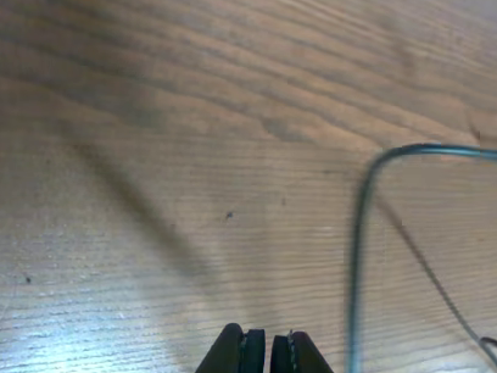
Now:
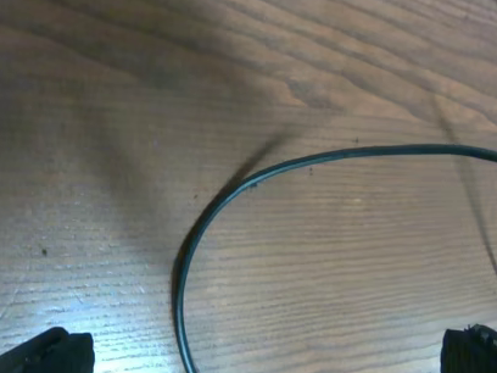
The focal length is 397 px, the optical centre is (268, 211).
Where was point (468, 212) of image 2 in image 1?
[436, 237]
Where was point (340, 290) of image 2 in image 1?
[313, 313]
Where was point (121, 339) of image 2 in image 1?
[100, 363]
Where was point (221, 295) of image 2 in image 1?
[197, 319]
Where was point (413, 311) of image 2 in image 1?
[386, 333]
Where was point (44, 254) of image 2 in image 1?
[28, 282]
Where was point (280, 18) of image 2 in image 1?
[253, 62]
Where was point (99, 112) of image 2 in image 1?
[82, 150]
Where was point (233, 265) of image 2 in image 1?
[209, 290]
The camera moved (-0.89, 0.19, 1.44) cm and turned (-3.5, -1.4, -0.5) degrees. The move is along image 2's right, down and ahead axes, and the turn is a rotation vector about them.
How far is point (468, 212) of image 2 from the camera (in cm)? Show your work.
Match in image 1: (436, 237)
Lens distortion: small
Without the rotation = (436, 237) rotated by (3.5, 1.4, 0.5) degrees = (447, 214)
Shift in x = 447 - 468 = -21 px
Pixels from centre = 447 - 268 = 179 px
Depth = (focal length * move right - pixels from centre * move ahead) / shift = (397 * (-0.89) - 179 * 1.44) / (-21) = (-353.33 - 257.76) / (-21) = -611.09 / (-21) = 29.1 cm
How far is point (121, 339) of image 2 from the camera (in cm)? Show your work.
Match in image 1: (100, 363)
Lens distortion: small
Without the rotation = (100, 363) rotated by (3.5, 1.4, 0.5) degrees = (114, 333)
Shift in x = 114 - 121 = -7 px, too small to triangulate
Depth by eye ~ 17.7 cm
